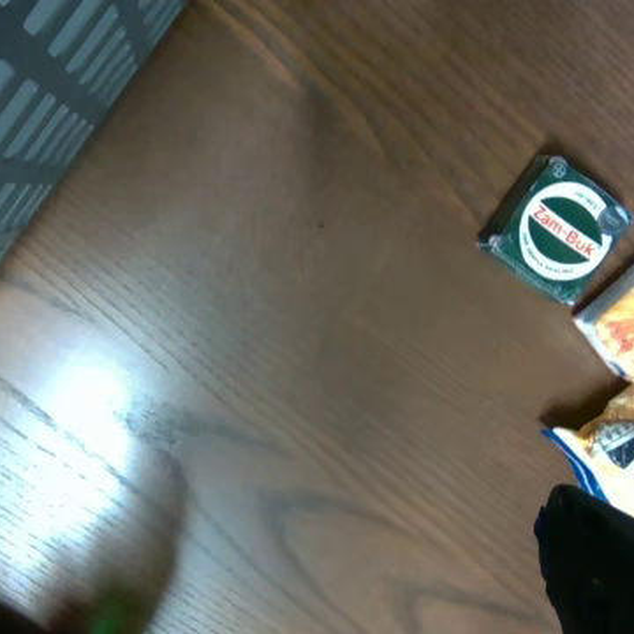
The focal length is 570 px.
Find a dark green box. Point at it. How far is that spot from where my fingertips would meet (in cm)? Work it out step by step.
Where the fingertips would meet: at (252, 521), depth ≈ 9.5 cm
Dark green box: at (553, 231), depth ≈ 32.7 cm
Forward = object depth - fingertip depth = 32.7 - 9.5 = 23.2 cm
Right of the fingertips ≈ 17.1 cm
Down from the fingertips ≈ -8.4 cm
Straight-line distance = √(forward² + right² + down²) = √(23.2² + 17.1² + (-8.4)²) = 30.0 cm
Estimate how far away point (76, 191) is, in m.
0.335
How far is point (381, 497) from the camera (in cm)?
37.1
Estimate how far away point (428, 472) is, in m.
0.370
